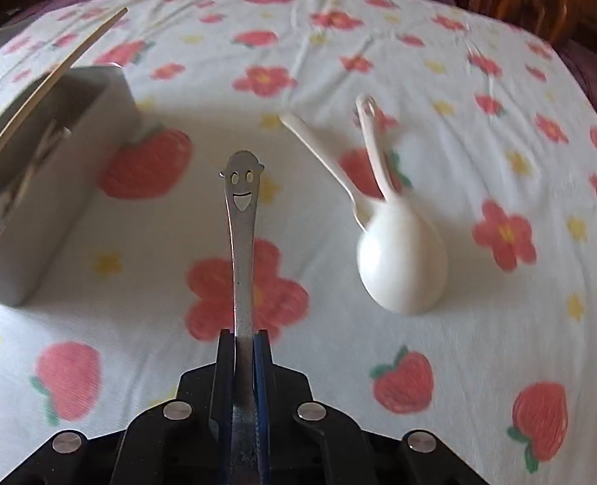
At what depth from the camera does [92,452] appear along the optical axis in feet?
0.201

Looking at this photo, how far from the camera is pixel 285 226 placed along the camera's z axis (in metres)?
0.220

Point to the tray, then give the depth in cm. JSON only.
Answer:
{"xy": [43, 263], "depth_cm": 19.4}

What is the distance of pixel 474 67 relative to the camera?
0.347 m

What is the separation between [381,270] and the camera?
187mm

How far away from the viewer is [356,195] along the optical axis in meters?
0.232

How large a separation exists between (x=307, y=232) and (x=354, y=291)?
4.7 cm

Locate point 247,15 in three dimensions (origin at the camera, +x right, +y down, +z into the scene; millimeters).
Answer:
(-57, -309, 407)

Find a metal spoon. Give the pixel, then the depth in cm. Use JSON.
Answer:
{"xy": [241, 235], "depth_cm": 14.6}

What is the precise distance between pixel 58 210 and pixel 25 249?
3.8cm

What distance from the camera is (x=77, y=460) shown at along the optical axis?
2.11 inches

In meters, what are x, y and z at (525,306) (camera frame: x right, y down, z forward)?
(0.148, 0.039, 0.192)

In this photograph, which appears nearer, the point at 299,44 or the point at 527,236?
the point at 527,236

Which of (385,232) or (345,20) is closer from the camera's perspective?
(385,232)

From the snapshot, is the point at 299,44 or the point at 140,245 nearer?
the point at 140,245

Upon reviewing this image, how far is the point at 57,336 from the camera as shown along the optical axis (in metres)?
0.175

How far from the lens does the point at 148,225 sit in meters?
0.220

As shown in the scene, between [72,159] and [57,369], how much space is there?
0.141m

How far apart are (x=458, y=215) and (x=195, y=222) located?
178 mm
